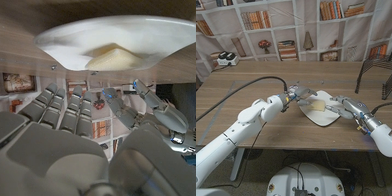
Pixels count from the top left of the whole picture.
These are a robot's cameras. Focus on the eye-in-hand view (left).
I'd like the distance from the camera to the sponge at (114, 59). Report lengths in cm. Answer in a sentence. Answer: In this image, the depth of the sponge at (114, 59) is roughly 21.6 centimetres.
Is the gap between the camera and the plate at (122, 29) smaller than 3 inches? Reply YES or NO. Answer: NO
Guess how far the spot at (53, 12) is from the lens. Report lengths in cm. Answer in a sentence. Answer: The estimated depth of the spot at (53, 12) from the camera is 12.9 centimetres.
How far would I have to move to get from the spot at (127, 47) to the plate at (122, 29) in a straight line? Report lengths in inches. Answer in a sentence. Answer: A string stretched from the spot at (127, 47) to the plate at (122, 29) would measure 2.1 inches.
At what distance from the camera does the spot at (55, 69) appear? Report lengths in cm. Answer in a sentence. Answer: In this image, the depth of the spot at (55, 69) is roughly 42.6 centimetres.
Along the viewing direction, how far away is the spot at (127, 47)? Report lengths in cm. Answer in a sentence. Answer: Relative to the camera, the spot at (127, 47) sits at a depth of 19.7 centimetres.
